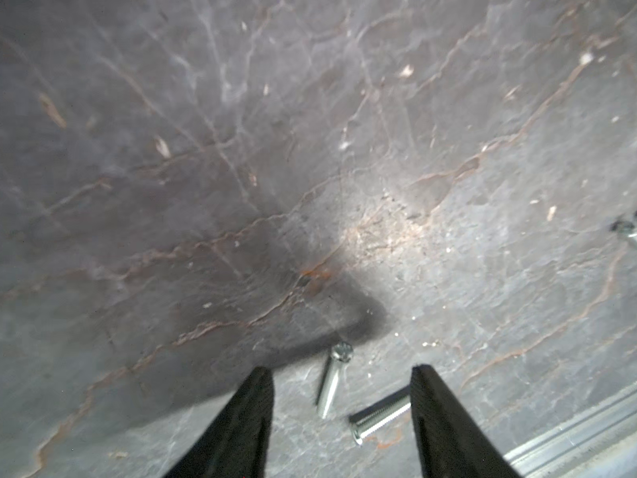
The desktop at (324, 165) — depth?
approx. 0.080 m
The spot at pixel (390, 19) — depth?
approx. 0.070 m
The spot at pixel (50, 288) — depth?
approx. 0.075 m
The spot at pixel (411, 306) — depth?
approx. 0.106 m
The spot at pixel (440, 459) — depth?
approx. 0.073 m
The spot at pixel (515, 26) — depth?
approx. 0.077 m
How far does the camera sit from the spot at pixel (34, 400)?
approx. 0.085 m
